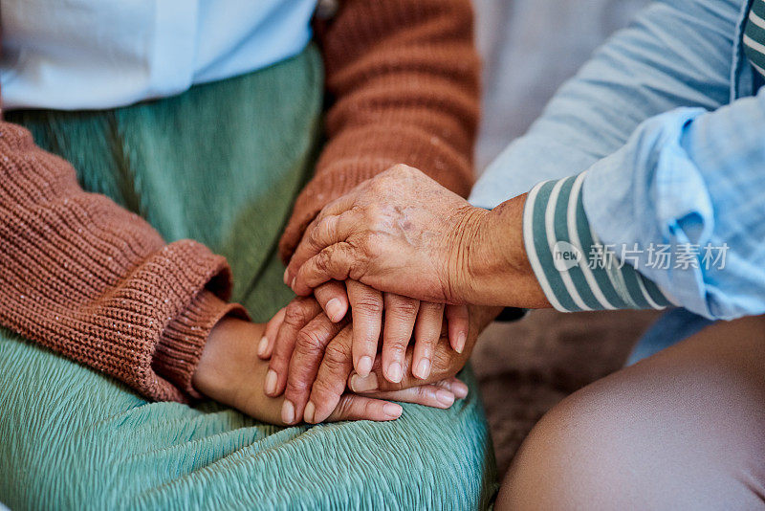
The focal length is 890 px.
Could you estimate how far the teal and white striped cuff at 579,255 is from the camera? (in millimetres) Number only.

527

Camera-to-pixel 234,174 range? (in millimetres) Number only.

727

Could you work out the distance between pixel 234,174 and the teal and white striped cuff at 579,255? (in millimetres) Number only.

317

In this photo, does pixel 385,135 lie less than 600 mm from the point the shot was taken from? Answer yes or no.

no

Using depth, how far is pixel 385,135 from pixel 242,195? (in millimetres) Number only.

128

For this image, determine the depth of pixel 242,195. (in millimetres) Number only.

729

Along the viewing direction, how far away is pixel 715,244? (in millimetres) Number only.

492

